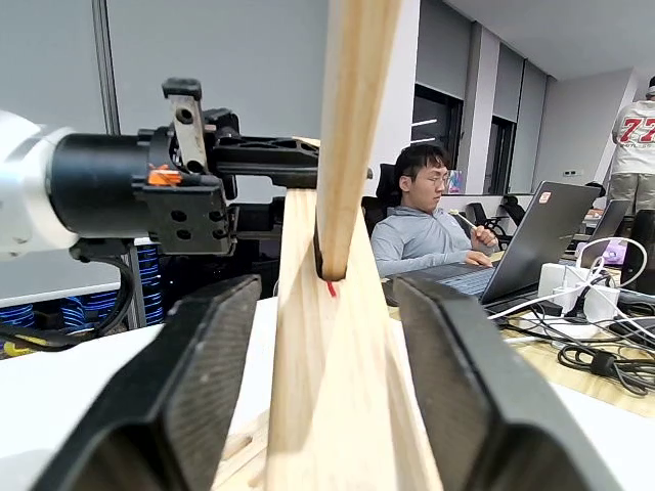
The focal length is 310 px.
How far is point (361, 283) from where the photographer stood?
104mm

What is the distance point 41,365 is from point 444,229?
1.193m

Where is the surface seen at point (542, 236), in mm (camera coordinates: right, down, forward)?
(425, -53, 614)

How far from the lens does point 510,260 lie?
571 millimetres

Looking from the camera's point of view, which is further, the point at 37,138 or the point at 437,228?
the point at 437,228

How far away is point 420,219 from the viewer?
1.227 meters

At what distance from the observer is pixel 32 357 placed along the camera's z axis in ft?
1.458

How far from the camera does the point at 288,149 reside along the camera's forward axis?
157 mm

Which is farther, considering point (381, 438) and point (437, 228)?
point (437, 228)

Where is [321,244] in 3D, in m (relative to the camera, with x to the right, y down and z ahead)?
(-0.002, -0.006, 0.094)

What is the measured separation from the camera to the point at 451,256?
1009 mm

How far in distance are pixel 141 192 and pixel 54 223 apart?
0.048 metres

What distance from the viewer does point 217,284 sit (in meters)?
0.089

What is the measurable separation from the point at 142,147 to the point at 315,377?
0.129 metres

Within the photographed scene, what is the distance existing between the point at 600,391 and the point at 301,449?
0.481m

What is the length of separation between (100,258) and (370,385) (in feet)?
0.536

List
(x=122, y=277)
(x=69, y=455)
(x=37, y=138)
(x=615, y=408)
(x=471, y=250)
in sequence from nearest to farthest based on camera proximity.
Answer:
(x=69, y=455)
(x=37, y=138)
(x=122, y=277)
(x=615, y=408)
(x=471, y=250)

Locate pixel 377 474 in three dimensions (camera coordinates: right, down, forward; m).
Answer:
(0.012, 0.049, 0.073)

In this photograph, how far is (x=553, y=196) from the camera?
0.552 m

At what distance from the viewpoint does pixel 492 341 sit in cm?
6.2

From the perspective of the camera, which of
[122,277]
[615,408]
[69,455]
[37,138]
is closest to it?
[69,455]

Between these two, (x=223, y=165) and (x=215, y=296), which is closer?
(x=215, y=296)

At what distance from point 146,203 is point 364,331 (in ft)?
0.367
